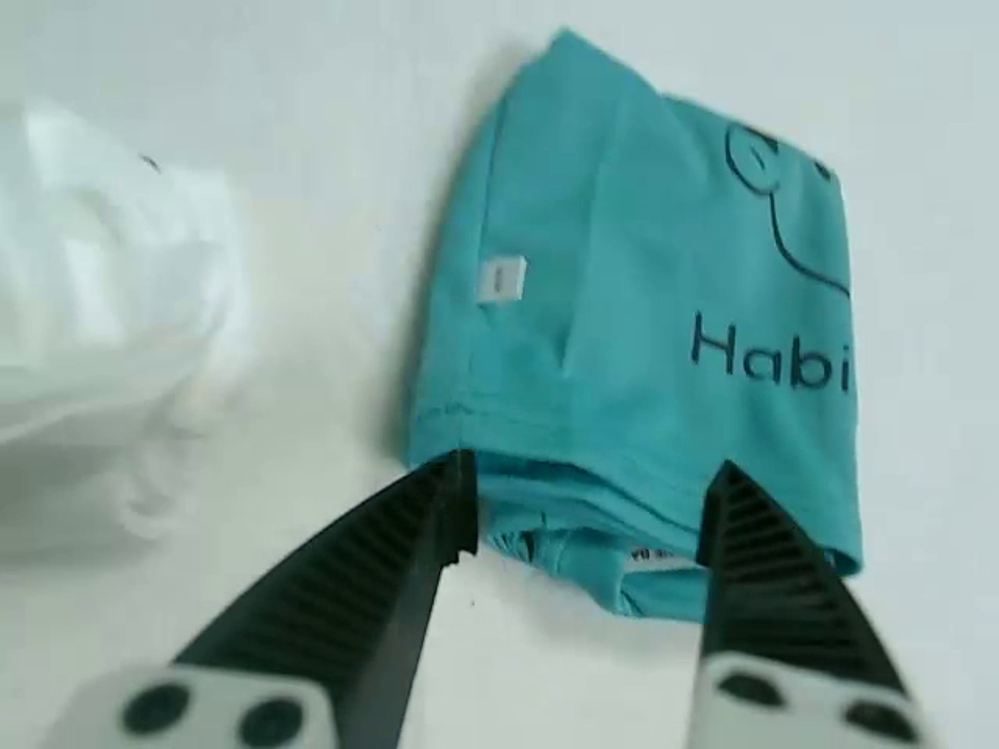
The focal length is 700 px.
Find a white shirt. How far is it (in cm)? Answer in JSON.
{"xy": [110, 266], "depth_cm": 20.2}
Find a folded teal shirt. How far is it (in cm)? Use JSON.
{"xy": [656, 312], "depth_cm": 22.0}
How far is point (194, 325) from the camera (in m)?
0.206
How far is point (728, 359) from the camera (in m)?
0.224
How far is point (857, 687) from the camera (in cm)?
7.8
